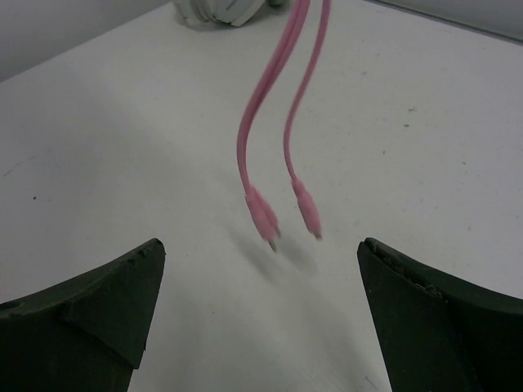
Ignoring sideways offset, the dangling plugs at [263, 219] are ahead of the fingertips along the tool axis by 10 cm.
